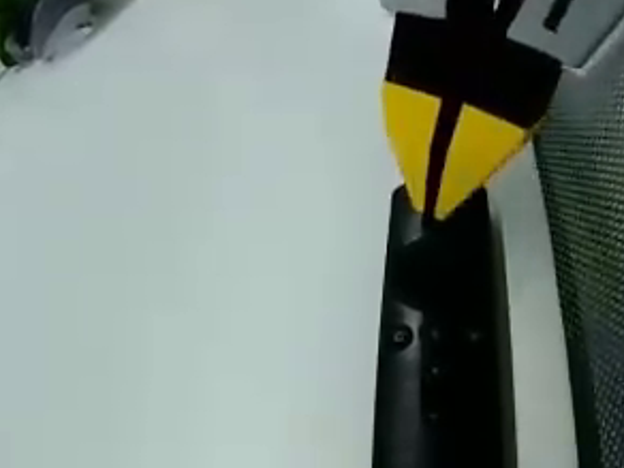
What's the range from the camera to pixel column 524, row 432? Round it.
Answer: Around 12 centimeters
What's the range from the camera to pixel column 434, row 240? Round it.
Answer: Around 15 centimeters
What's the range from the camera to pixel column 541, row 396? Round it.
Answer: Around 12 centimeters
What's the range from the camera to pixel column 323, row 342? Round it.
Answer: Around 16 centimeters
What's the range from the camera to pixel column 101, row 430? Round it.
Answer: Around 16 centimeters
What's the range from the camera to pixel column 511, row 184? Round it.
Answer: Around 18 centimeters
